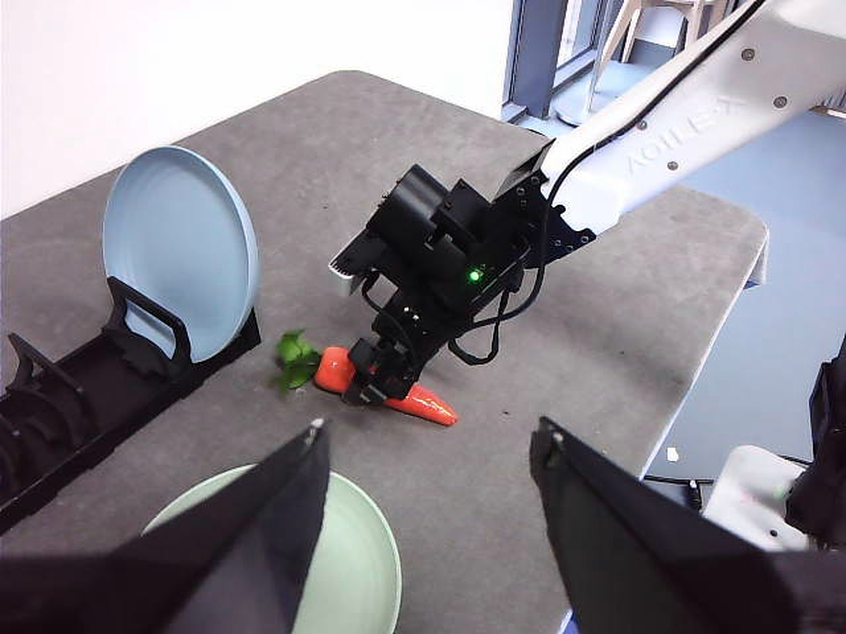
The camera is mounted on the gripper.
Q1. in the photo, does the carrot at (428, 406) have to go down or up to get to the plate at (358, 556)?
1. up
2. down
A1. 2

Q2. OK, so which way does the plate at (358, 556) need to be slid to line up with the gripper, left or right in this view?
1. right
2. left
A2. 1

